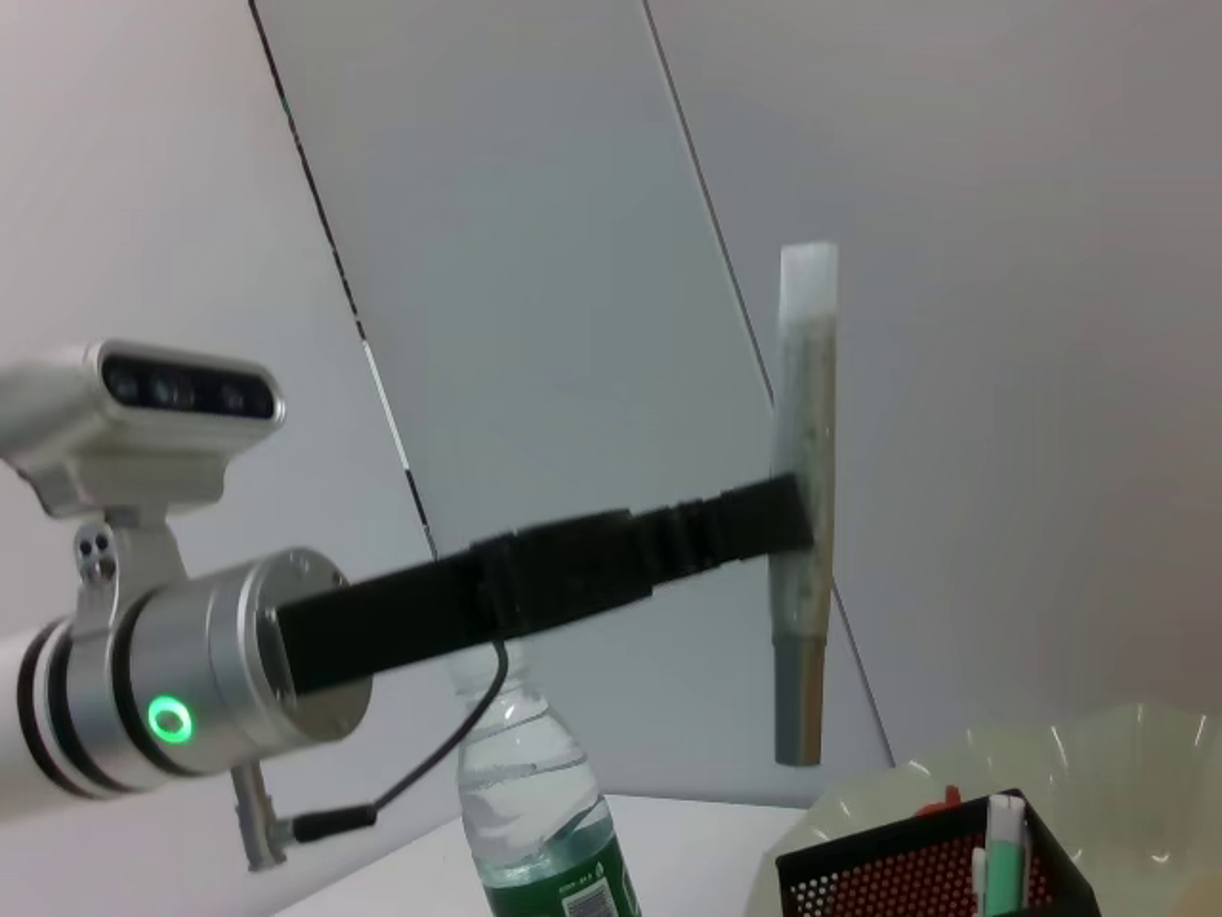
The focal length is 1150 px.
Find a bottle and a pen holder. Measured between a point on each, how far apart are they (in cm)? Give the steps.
Bottle: pixel (537, 816), depth ≈ 46.9 cm
Pen holder: pixel (905, 868), depth ≈ 33.0 cm
Offset in the image plane ≈ 11.8 cm
Depth offset = 46.9 - 33.0 = 13.9 cm
Straight-line distance = √(offset in the image plane² + depth offset²) = √(11.8² + 13.9²) = 18.2 cm
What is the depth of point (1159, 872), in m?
0.467
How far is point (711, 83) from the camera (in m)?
0.599
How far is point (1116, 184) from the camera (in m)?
0.462
